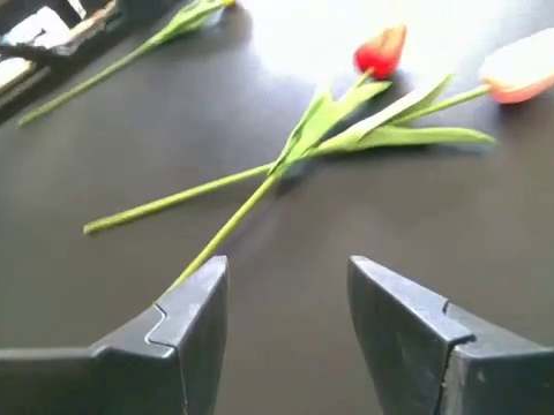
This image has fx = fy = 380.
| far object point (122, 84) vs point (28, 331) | Point (122, 84) |
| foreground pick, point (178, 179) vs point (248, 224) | Point (248, 224) |
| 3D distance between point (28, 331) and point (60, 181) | 15.1 cm |
